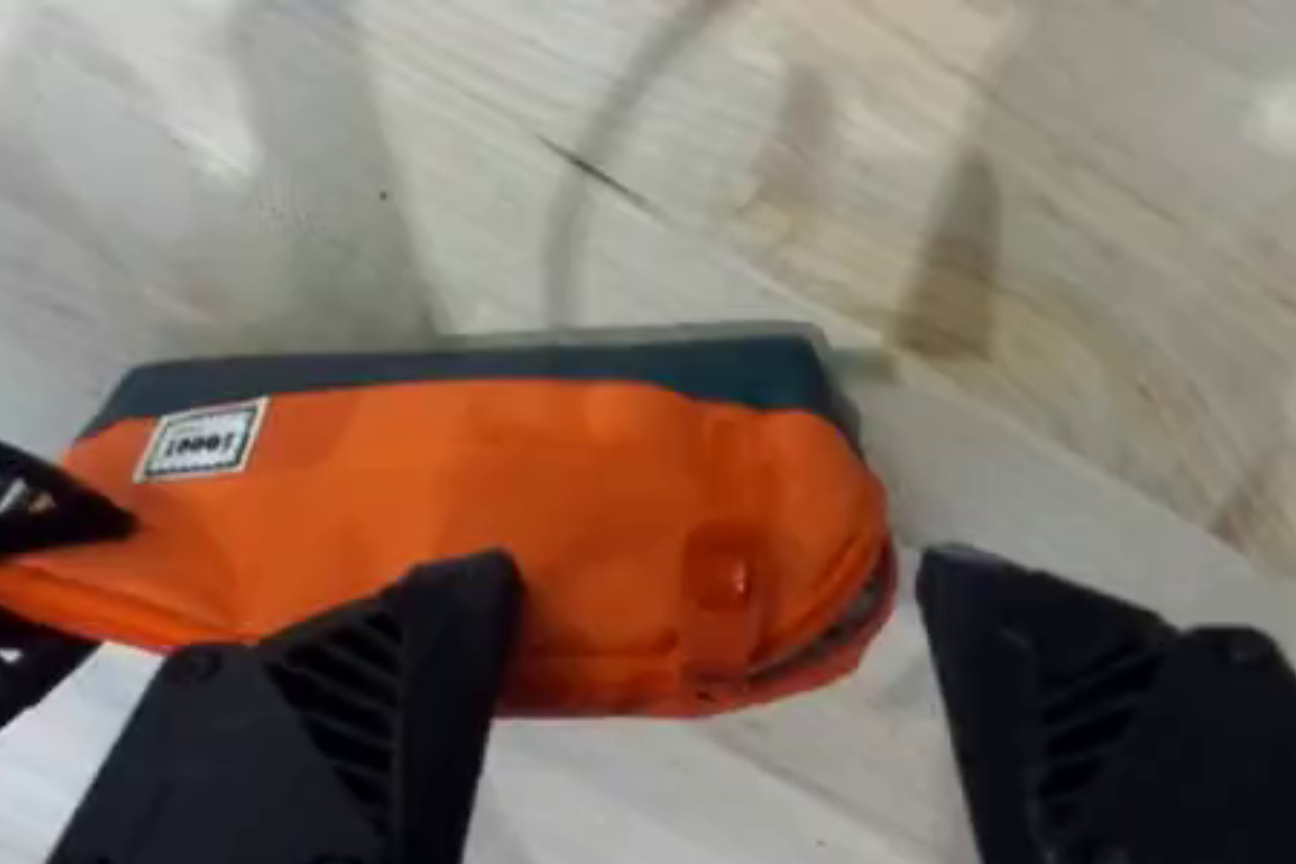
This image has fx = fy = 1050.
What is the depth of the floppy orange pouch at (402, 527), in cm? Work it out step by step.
Actual size ≈ 17.5 cm
Endpoints: (136, 533), (884, 518)
Size in pixels = √((884 − 136)² + (533 − 518)²) = 748 px
Distance from the camera = focal length × actual size / size in pixels = 1050 × 17.5 / 748 = 24.6 cm
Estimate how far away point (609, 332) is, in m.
0.28
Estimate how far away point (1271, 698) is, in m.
0.13
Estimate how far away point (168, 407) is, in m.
0.28
